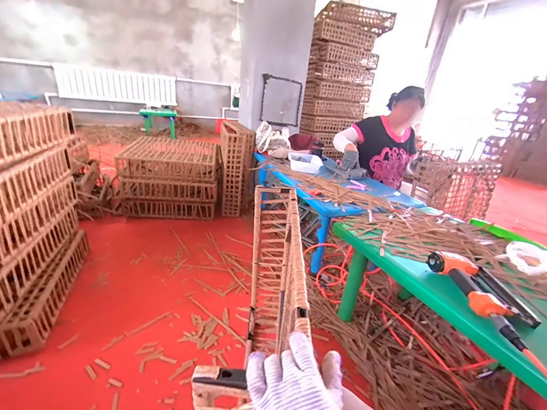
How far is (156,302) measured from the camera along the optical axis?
1.140 m

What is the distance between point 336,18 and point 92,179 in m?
2.431

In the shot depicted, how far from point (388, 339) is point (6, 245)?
1419 mm

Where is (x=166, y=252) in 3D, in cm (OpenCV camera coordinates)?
(-62.9, 27.9, 147.4)

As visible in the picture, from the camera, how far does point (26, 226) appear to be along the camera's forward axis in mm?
895

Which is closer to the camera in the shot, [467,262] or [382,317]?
[467,262]

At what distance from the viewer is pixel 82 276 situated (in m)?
1.273

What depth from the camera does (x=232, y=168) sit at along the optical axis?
1828mm

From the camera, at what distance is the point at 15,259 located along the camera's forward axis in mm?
848

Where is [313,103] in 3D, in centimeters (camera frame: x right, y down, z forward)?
(36.9, -93.0, 229.8)

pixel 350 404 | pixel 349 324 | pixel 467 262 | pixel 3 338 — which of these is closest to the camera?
pixel 350 404

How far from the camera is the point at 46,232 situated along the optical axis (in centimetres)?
101.6

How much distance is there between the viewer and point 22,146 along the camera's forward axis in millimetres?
825

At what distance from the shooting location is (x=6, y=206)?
2.454 feet

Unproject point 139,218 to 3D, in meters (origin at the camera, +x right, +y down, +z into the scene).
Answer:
(-0.935, 0.096, 1.745)

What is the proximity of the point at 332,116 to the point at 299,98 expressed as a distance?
0.528 meters

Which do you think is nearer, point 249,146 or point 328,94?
point 249,146

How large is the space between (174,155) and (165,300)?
1.107 metres

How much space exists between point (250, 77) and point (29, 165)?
4.901 feet

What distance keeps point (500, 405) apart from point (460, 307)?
22.75 inches

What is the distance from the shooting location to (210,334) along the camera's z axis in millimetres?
1008

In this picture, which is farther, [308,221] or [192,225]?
[308,221]

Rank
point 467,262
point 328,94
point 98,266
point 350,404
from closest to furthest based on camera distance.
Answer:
point 350,404
point 467,262
point 98,266
point 328,94
